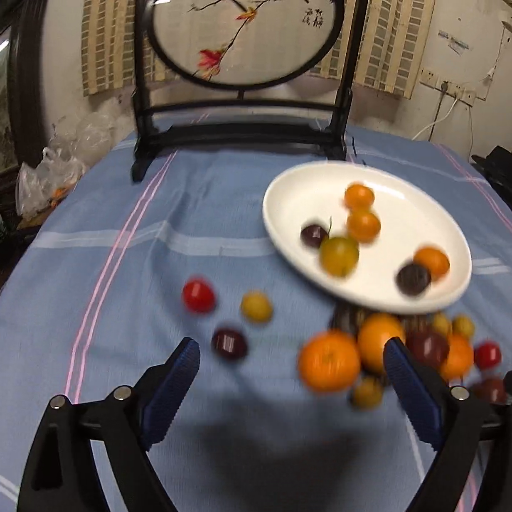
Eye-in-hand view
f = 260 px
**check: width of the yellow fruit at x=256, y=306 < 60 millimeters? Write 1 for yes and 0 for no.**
1

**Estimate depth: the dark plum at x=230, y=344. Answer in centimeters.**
17.4 centimeters

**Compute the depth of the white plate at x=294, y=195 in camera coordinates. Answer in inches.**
12.2 inches

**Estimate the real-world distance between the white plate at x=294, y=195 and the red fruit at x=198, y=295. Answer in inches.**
7.1 inches

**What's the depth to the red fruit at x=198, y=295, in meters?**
0.194 meters

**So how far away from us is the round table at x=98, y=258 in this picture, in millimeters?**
227 millimeters

